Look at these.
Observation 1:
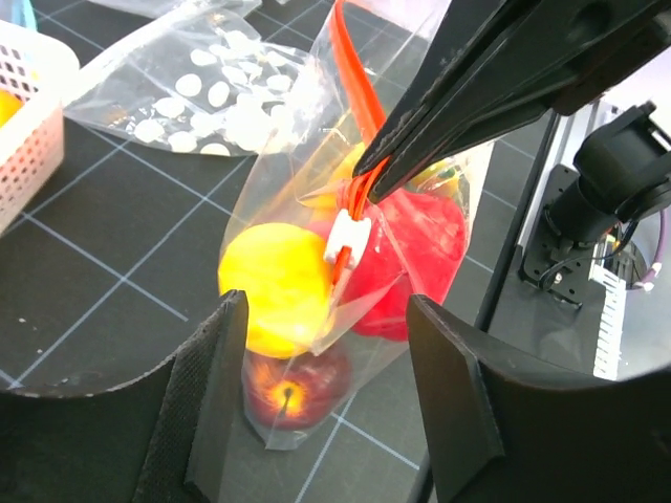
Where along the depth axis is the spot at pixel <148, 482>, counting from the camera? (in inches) around 2.8 inches
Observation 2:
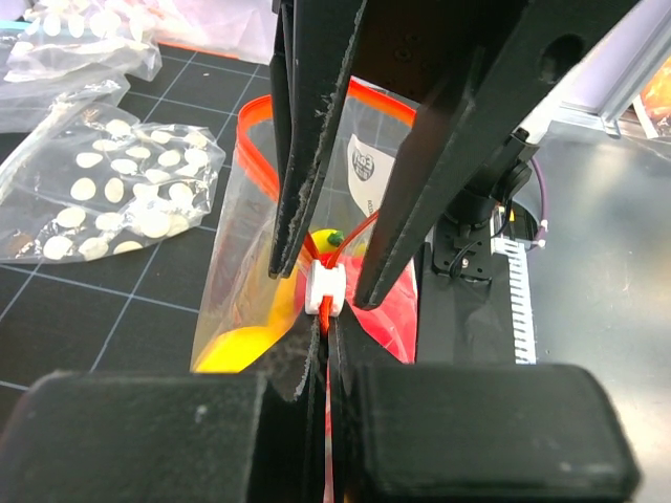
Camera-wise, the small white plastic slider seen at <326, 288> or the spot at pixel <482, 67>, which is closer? the spot at pixel <482, 67>
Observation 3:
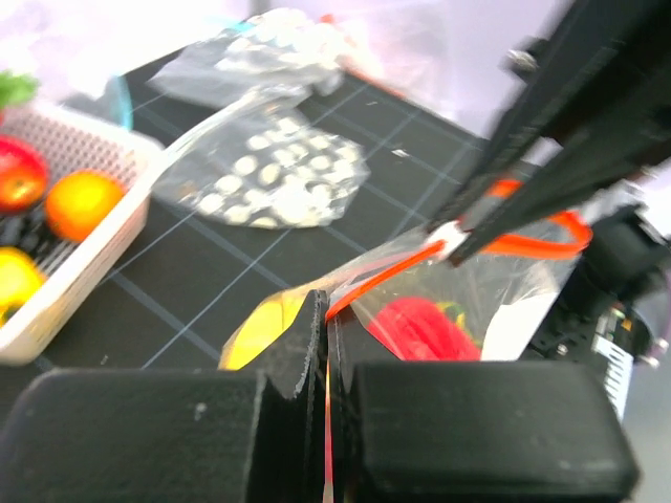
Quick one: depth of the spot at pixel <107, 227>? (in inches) around 14.1 inches
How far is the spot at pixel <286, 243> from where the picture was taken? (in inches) around 20.2 inches
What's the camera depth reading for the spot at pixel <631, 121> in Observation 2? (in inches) around 27.8 inches
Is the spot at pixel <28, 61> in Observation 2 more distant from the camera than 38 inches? no
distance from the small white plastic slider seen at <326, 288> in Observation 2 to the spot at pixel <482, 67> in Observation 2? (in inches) around 2.7 inches
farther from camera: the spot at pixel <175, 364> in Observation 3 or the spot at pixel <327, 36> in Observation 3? the spot at pixel <327, 36> in Observation 3
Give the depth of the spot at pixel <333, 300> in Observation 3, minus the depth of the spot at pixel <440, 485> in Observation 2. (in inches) 4.2 inches
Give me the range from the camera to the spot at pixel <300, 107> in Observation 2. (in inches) around 3.8 inches
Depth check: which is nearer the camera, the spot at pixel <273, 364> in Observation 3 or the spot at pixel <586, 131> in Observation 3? the spot at pixel <273, 364> in Observation 3
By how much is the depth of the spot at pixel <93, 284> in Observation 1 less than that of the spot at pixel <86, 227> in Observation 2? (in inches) 4.7 inches
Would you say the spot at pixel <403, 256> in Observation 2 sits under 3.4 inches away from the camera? no
